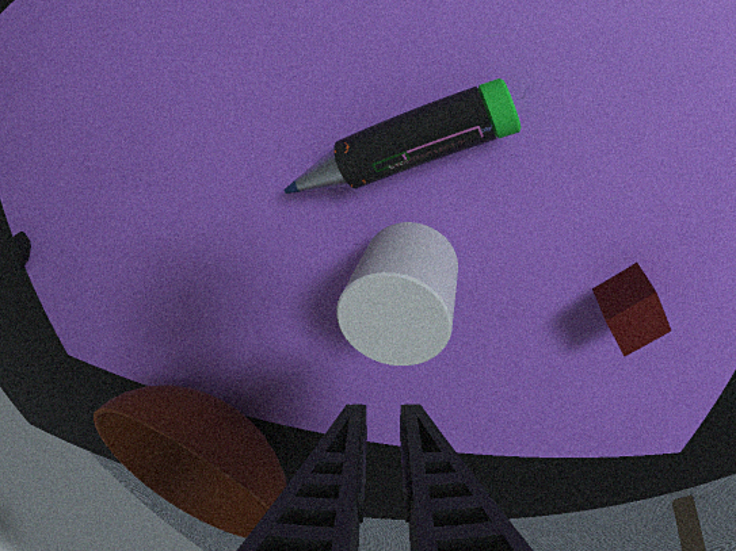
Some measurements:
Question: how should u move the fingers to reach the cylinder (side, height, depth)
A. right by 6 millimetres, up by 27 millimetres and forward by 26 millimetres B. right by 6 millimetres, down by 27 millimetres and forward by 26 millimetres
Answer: A

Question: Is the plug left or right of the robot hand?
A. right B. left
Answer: B

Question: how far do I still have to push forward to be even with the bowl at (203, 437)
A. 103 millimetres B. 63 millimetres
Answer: B

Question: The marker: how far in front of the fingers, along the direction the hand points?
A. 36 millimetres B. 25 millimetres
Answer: A

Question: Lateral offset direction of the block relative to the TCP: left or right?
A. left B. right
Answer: B

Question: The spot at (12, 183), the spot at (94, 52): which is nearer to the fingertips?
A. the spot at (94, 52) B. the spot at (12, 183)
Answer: A

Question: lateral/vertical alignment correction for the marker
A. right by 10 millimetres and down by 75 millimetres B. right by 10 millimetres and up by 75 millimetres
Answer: B

